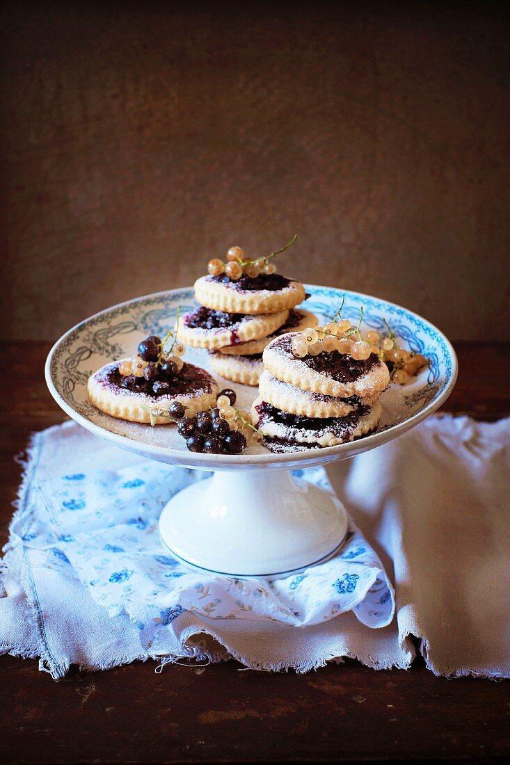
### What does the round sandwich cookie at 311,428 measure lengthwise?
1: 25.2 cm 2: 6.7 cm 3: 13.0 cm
2

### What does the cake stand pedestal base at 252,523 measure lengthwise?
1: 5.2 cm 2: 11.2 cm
2

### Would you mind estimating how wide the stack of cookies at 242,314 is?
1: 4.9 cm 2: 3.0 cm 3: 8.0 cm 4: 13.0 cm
3

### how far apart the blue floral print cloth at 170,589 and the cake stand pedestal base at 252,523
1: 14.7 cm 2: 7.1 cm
2

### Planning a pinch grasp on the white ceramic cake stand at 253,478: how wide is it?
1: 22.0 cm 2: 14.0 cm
1

